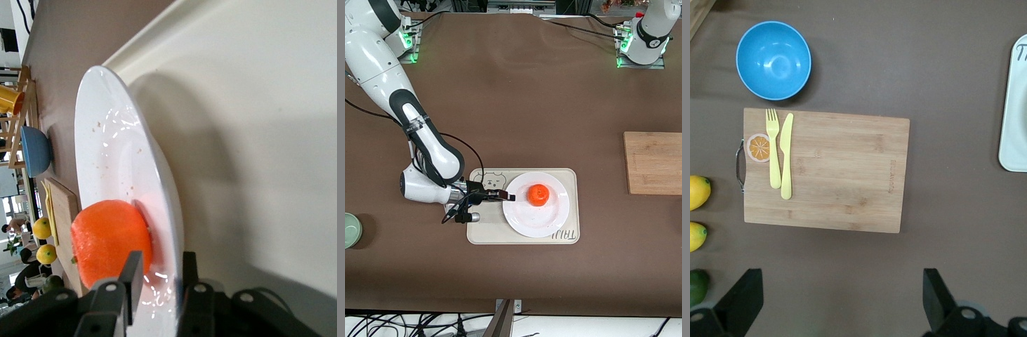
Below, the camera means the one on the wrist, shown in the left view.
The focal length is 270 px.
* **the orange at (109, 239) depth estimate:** 0.20 metres
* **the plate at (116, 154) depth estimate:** 0.27 metres
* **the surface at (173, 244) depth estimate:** 0.13 metres
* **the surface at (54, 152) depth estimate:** 0.65 metres
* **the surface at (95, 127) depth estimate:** 0.27 metres
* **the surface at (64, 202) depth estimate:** 0.56 metres
